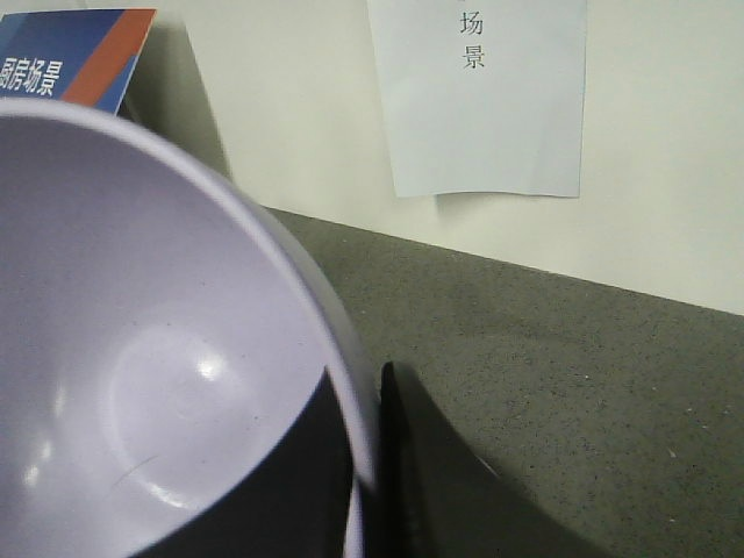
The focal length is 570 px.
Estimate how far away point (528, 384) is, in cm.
57.6
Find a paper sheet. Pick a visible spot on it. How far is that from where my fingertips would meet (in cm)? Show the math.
Where the fingertips would meet: at (372, 403), depth: about 12.0 cm
Paper sheet: at (481, 76), depth: about 58.1 cm
Ahead = object depth - fingertip depth = 58.1 - 12.0 = 46.1 cm
Right of the fingertips: about 11.1 cm
Down from the fingertips: about -21.8 cm
Straight-line distance = sqrt(ahead^2 + right^2 + down^2) = sqrt(46.1^2 + 11.1^2 + (-21.8)^2) = 52.2 cm
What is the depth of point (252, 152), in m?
0.94
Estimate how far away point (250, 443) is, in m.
0.15
